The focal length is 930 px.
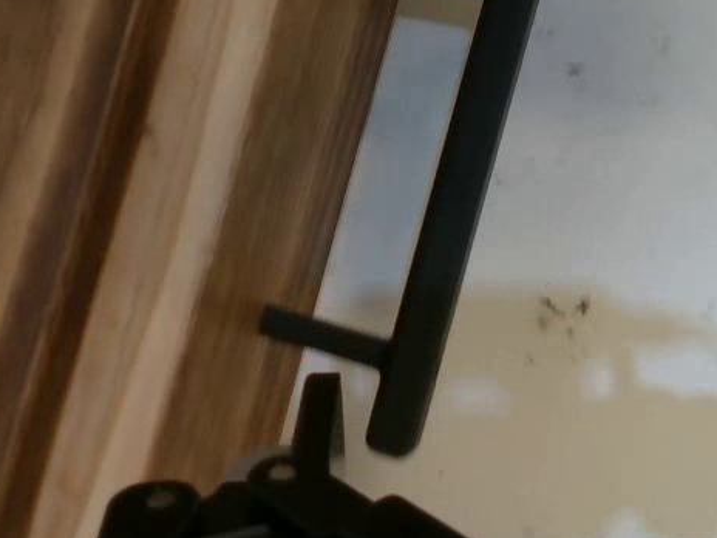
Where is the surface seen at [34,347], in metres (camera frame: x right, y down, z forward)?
(-0.079, 0.019, 0.231)

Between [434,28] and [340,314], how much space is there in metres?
0.114

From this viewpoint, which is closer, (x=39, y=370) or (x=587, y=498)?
(x=39, y=370)

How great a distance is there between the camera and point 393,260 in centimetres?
34.6

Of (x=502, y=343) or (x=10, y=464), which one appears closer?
(x=10, y=464)

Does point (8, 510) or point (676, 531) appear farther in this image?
point (676, 531)

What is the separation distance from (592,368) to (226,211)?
0.495ft

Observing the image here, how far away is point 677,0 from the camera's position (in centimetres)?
32.9

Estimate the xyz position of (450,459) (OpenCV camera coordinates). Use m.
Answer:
(0.033, 0.068, 0.334)

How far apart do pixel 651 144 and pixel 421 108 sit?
0.084 meters

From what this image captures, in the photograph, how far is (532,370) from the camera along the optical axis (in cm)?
33.0

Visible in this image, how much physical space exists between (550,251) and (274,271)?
104 millimetres

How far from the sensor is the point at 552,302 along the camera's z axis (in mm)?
330

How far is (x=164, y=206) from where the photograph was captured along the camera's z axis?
240 millimetres

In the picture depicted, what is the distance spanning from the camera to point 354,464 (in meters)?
0.341

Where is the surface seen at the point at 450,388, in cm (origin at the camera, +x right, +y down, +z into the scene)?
(3.3, 4.3, 33.6)

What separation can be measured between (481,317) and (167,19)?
158 millimetres

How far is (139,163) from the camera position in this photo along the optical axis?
243mm

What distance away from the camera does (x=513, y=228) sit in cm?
33.6

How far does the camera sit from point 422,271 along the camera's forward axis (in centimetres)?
27.0

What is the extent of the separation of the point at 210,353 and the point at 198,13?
90mm
